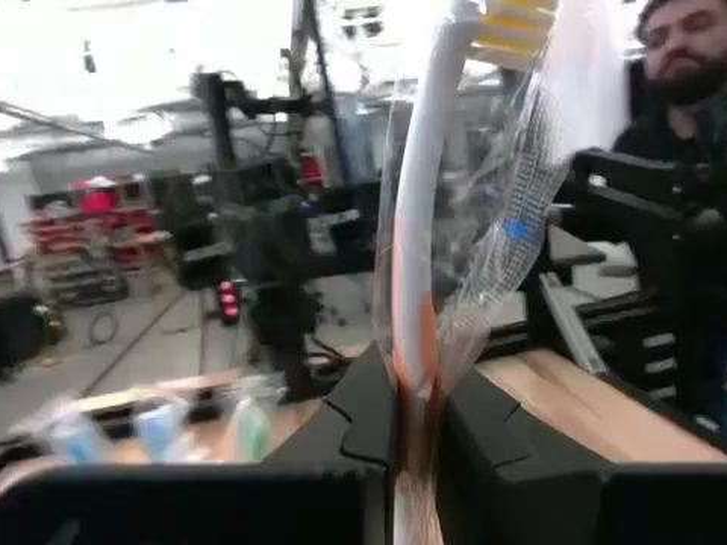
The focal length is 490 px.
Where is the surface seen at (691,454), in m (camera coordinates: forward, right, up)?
(0.458, 0.310, -0.172)

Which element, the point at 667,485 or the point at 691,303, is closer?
the point at 667,485

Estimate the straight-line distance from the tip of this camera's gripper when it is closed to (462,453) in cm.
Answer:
4.0

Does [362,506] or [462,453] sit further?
[462,453]

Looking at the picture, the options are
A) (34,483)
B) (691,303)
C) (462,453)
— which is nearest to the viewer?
(34,483)

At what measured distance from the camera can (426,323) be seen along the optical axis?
0.277ft

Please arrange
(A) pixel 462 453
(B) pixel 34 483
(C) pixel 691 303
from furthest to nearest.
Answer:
(C) pixel 691 303 → (A) pixel 462 453 → (B) pixel 34 483

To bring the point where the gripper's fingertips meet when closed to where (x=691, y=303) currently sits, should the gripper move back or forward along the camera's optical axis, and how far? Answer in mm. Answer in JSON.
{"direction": "forward", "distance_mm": 665}

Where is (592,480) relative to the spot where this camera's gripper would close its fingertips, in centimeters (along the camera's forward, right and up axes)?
(-7.1, 0.9, 0.4)

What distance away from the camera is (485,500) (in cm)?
6.2

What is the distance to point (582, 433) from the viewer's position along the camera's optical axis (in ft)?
1.702

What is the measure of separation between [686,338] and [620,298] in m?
0.124

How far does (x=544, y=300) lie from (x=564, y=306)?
0.028 m

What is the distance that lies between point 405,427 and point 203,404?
644mm

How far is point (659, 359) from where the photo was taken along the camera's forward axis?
794 mm

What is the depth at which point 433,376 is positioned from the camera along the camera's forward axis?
0.085m

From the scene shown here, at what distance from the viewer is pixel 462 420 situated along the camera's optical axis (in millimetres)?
71

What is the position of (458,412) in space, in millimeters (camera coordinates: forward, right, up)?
(73, 14, -21)

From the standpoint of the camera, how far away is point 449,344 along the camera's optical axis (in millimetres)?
86

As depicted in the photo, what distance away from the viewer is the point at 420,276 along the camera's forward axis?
0.084 metres

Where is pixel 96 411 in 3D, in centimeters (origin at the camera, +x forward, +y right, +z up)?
(68.1, -37.5, -19.5)

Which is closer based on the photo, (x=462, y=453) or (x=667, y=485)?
(x=667, y=485)

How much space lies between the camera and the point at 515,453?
0.198ft

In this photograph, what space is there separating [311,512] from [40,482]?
20 millimetres

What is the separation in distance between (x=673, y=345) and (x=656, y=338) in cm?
3.6
